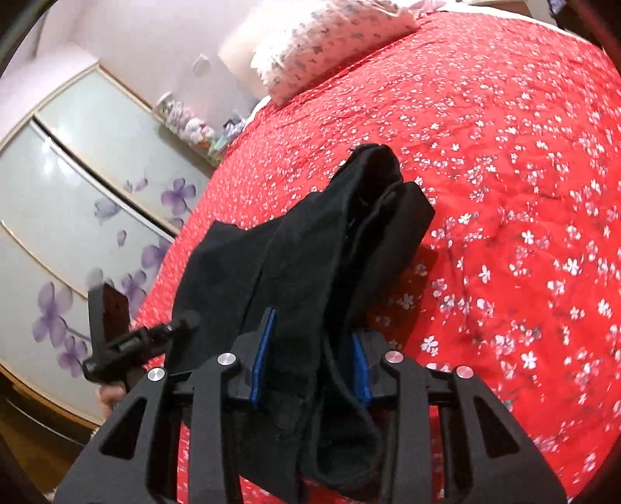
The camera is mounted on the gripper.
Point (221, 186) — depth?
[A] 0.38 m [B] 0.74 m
[B] 0.74 m
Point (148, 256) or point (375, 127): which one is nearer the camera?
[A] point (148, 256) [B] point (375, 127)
[B] point (375, 127)
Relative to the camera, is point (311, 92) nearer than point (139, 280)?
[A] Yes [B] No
[A] Yes
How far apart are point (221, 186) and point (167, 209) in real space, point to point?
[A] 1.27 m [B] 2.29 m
[A] 1.27 m
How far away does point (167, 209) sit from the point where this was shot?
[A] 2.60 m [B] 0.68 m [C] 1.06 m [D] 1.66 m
[D] 1.66 m
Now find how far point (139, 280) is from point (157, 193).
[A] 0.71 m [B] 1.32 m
[A] 0.71 m
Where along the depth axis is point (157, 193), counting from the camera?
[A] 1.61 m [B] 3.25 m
[A] 1.61 m
